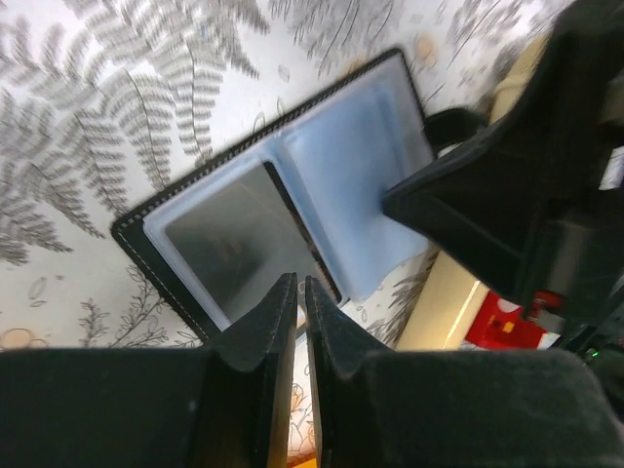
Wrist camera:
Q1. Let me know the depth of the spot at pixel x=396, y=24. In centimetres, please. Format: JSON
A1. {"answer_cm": 18.6}

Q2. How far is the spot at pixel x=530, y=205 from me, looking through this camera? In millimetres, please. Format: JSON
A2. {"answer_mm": 130}

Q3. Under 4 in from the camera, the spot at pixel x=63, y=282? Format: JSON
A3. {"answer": false}

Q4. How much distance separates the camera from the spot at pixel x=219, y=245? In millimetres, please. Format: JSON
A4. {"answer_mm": 163}

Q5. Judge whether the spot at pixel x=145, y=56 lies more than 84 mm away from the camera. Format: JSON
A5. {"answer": true}

